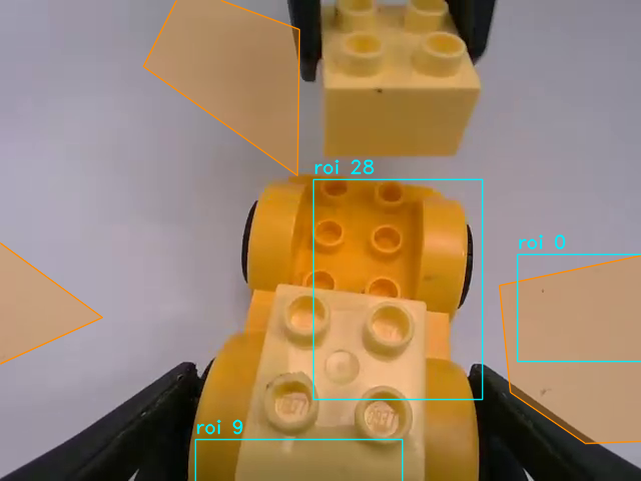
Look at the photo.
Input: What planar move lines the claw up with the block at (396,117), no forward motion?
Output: right by 1.4 cm; up by 6.0 cm
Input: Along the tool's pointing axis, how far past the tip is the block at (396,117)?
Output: 1.6 cm
